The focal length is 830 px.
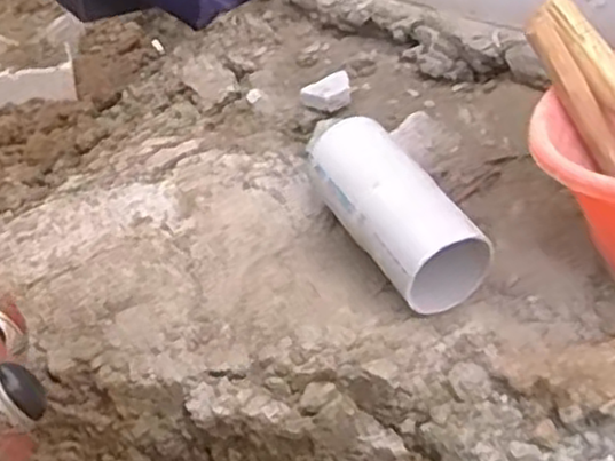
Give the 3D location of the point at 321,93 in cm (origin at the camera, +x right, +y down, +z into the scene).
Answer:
(1.5, -16.8, 101.1)

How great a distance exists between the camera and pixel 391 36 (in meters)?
1.061

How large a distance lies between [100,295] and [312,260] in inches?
8.25

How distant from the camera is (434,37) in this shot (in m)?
1.031

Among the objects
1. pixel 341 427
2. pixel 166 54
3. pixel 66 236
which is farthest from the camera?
pixel 166 54

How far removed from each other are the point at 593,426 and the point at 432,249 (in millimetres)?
181

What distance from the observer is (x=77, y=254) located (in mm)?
834

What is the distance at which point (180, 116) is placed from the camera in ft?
3.506

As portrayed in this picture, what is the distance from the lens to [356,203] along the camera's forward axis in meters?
0.777

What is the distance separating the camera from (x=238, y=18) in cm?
119.6

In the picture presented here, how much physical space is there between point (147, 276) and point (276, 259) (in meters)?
0.127

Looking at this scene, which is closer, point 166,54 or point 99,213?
point 99,213

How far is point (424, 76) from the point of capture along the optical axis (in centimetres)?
105.0

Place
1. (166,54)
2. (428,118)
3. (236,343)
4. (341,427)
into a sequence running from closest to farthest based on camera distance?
1. (341,427)
2. (236,343)
3. (428,118)
4. (166,54)

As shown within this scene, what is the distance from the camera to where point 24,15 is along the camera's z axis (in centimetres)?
136.4

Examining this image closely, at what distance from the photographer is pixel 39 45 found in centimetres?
126.0

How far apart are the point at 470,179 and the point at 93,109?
64.2cm

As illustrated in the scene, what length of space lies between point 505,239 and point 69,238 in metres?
0.438

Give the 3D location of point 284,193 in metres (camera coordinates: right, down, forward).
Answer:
(-0.025, -0.039, 0.878)

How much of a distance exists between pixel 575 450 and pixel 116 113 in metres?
0.859

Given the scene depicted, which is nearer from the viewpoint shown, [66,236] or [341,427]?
[341,427]

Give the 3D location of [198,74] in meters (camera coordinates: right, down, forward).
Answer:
(-0.143, -0.204, 1.072)
